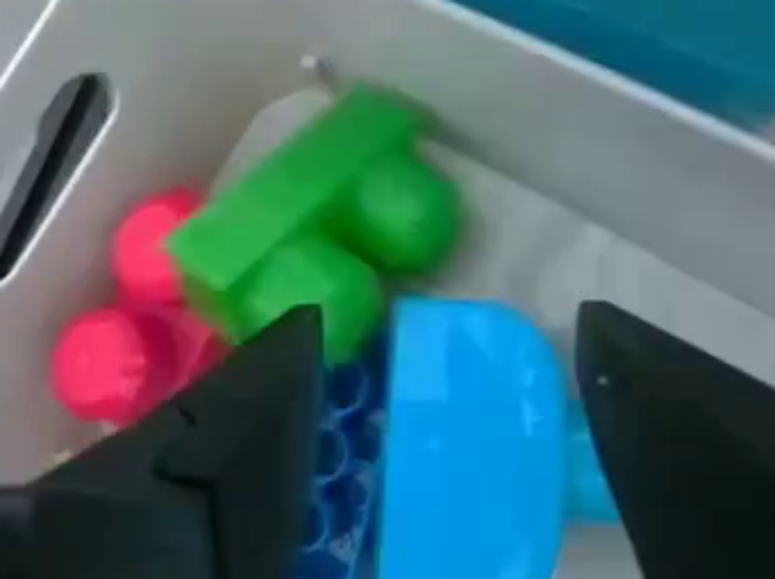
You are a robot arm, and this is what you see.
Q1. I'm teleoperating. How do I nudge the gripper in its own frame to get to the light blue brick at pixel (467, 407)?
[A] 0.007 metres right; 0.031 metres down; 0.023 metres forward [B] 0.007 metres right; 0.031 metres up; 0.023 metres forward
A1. A

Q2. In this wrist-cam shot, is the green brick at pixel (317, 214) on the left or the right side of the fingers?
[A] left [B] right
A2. A

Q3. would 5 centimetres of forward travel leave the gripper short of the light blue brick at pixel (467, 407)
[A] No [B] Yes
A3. A

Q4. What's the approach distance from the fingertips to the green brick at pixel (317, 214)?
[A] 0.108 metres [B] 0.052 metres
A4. B

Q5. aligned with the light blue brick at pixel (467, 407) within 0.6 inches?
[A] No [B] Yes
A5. A

